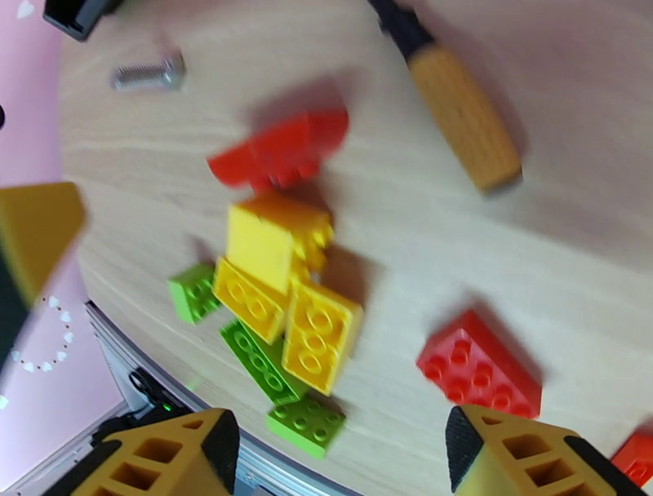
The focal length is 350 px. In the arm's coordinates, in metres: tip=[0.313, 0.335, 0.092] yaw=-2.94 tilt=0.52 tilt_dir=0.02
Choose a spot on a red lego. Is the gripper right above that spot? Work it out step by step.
Red lego: at (464, 359)
Spot straight below the gripper: (430, 302)
Error right in the image ≈ 0.024 m
Error up in the image ≈ -0.013 m
Image right, in the arm's axes = (cos(yaw), sin(yaw)) = (cos(-2.94), sin(-2.94)) = (-0.980, -0.200)
Image up, in the arm's axes = (-sin(yaw), cos(yaw)) = (0.200, -0.980)
Move = error right × image right + error up × image up = 0.024 × (-0.980, -0.200) + (-0.013) × (0.200, -0.980) = (-0.026, 0.008) m
Goal = tip + move = (0.313, 0.335) + (-0.026, 0.008) = (0.287, 0.343) m
Length of the move = √((-0.026)² + 0.008²) = 0.027 m
Lined up (within 0.02 m)? 0.027 ≥ 0.02, so no
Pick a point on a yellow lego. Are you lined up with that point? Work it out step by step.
Yellow lego: at (322, 319)
Spot straight below the gripper: (430, 302)
Error right in the image ≈ -0.048 m
Error up in the image ≈ -0.013 m
Image right, in the arm's axes = (cos(yaw), sin(yaw)) = (cos(-2.94), sin(-2.94)) = (-0.980, -0.200)
Image up, in the arm's axes = (-sin(yaw), cos(yaw)) = (0.200, -0.980)
Move = error right × image right + error up × image up = -0.048 × (-0.980, -0.200) + (-0.013) × (0.200, -0.980) = (0.044, 0.022) m
Goal = tip + move = (0.313, 0.335) + (0.044, 0.022) = (0.357, 0.357) m
Length of the move = √(0.044² + 0.022²) = 0.049 m
Lined up (within 0.02 m)? 0.049 ≥ 0.02, so no
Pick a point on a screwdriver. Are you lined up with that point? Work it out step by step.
Screwdriver: at (465, 116)
Spot straight below the gripper: (430, 302)
Error right in the image ≈ 0.014 m
Error up in the image ≈ 0.084 m
Image right, in the arm's axes = (cos(yaw), sin(yaw)) = (cos(-2.94), sin(-2.94)) = (-0.980, -0.200)
Image up, in the arm's axes = (-sin(yaw), cos(yaw)) = (0.200, -0.980)
Move = error right × image right + error up × image up = 0.014 × (-0.980, -0.200) + 0.084 × (0.200, -0.980) = (0.003, -0.085) m
Goal = tip + move = (0.313, 0.335) + (0.003, -0.085) = (0.316, 0.250) m
Length of the move = √(0.003² + (-0.085)²) = 0.085 m
Lined up (within 0.02 m)? 0.085 ≥ 0.02, so no
